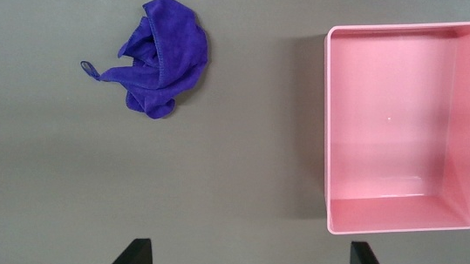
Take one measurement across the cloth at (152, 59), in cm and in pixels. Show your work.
Real size ≈ 16.4 cm
Edge pixels: (124, 88), (195, 17)
Apparent size = √((195 - 124)² + (88 - 17)²) = 100 px
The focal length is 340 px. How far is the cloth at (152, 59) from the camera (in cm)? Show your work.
Depth = focal length × real size / apparent size = 340 × 16.4 / 100 = 55.8 cm
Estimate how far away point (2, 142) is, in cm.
60.4
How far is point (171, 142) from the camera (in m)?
0.61
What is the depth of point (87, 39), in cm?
55.9
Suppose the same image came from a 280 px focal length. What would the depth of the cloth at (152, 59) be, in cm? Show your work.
Depth = focal length × real size / apparent size = 280 × 16.4 / 100 = 45.9 cm
